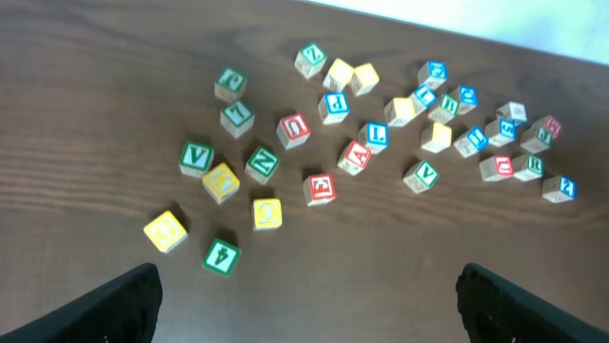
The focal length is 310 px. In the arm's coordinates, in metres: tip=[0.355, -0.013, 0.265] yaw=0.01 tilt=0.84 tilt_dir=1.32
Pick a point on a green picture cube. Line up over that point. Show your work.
Green picture cube: at (221, 260)
Where the gripper would land: (237, 282)
Gap right in the picture ≈ -0.021 m
Gap up in the picture ≈ 0.020 m
Picture right, in the arm's axes = (cos(yaw), sin(yaw)) = (cos(0.01), sin(0.01)) = (1.000, 0.010)
Picture up, in the arm's axes = (-sin(yaw), cos(yaw)) = (-0.010, 1.000)
Move = gap right * picture right + gap up * picture up = -0.021 * (1.000, 0.010) + 0.020 * (-0.010, 1.000) = (-0.021, 0.020) m
Goal = tip + move = (0.355, -0.013) + (-0.021, 0.020) = (0.334, 0.007) m
Distance to move = sqrt((-0.021)^2 + 0.020^2) = 0.029 m
Lined up before moving (within 0.02 m)? 0.029 >= 0.02, so no
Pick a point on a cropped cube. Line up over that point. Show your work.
Cropped cube: at (229, 89)
Where the gripper would land: (237, 282)
Gap right in the picture ≈ -0.031 m
Gap up in the picture ≈ 0.220 m
Picture right, in the arm's axes = (cos(yaw), sin(yaw)) = (cos(0.01), sin(0.01)) = (1.000, 0.010)
Picture up, in the arm's axes = (-sin(yaw), cos(yaw)) = (-0.010, 1.000)
Move = gap right * picture right + gap up * picture up = -0.031 * (1.000, 0.010) + 0.220 * (-0.010, 1.000) = (-0.033, 0.220) m
Goal = tip + move = (0.355, -0.013) + (-0.033, 0.220) = (0.322, 0.207) m
Distance to move = sqrt((-0.033)^2 + 0.220^2) = 0.222 m
Lined up before moving (within 0.02 m)? 0.222 >= 0.02, so no
